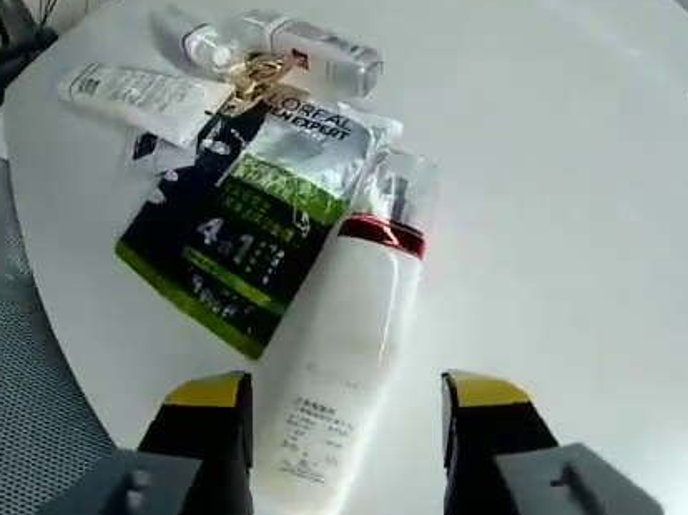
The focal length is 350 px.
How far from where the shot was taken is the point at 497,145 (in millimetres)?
200

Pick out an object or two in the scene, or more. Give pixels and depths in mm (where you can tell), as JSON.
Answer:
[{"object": "white table", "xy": [617, 155], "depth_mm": 196}, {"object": "red band", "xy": [383, 233]}, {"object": "clear bottle", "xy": [296, 50]}, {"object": "white tube", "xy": [132, 87], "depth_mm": 199}]

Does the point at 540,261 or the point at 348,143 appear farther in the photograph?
the point at 348,143

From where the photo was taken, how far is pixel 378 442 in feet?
0.483

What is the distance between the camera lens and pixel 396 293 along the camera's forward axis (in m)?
0.131

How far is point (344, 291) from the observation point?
13.1 cm

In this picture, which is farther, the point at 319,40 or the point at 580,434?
the point at 319,40

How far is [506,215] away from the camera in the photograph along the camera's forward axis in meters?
0.183

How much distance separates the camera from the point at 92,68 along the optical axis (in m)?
0.207

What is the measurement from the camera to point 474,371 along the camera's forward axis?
15.6cm

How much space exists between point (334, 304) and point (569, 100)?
243mm

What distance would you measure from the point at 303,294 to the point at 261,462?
7.6 centimetres

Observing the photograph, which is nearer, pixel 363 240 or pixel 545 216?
pixel 363 240

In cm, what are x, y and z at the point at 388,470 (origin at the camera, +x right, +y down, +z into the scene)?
(2.0, 10.1, 14.2)

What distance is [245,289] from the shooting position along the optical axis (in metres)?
0.170

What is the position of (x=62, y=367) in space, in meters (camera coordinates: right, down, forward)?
(-0.178, 0.077, 0.162)

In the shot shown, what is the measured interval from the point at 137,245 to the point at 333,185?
12.1 centimetres

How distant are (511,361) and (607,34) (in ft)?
1.276
